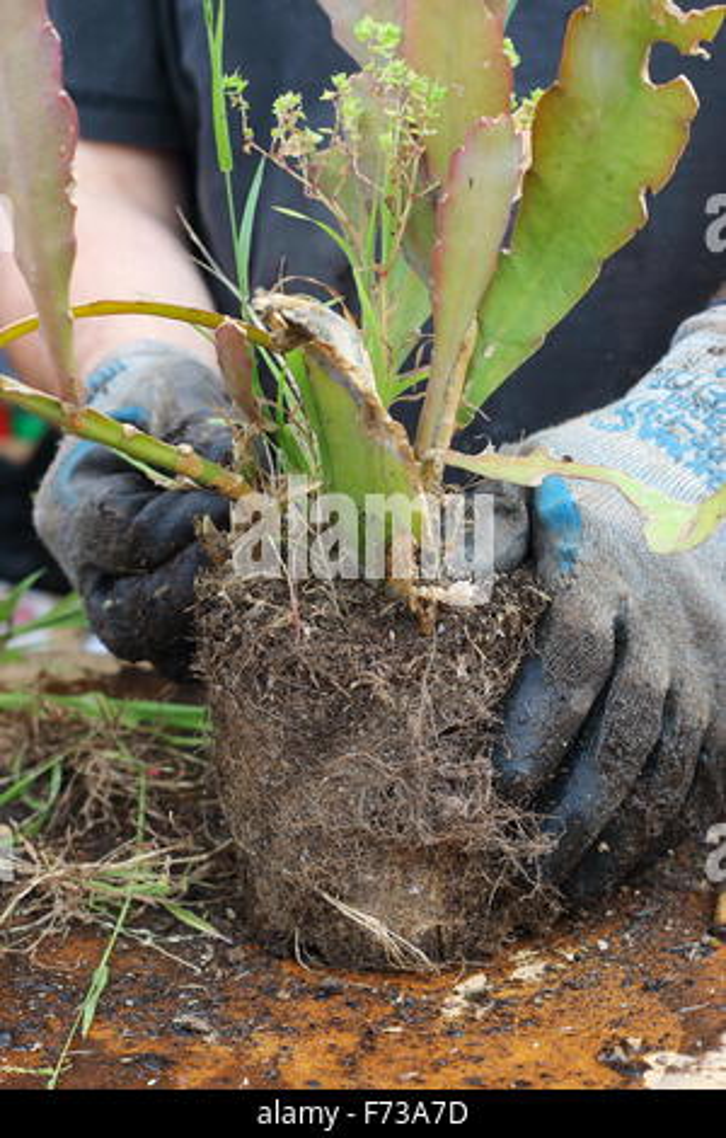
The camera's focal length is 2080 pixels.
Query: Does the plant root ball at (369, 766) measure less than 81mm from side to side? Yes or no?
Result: No
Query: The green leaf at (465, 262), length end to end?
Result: About 97mm
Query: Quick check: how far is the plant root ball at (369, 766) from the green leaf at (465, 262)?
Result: About 150mm
